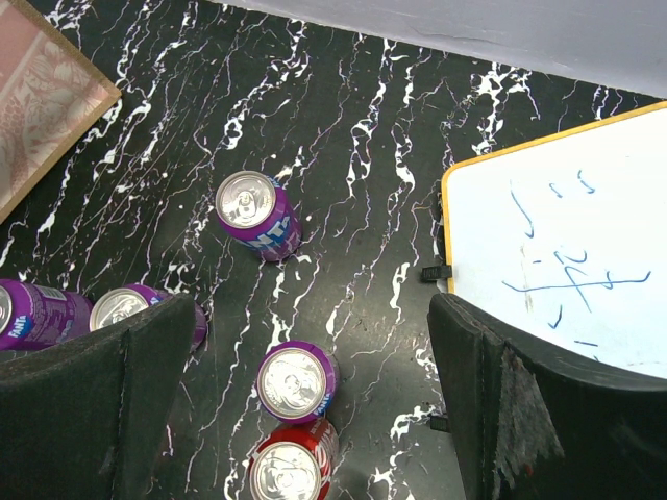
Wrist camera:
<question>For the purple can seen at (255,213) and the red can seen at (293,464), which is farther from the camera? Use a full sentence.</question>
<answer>From the camera's viewpoint, the farther of the purple can seen at (255,213) and the red can seen at (293,464) is the purple can.</answer>
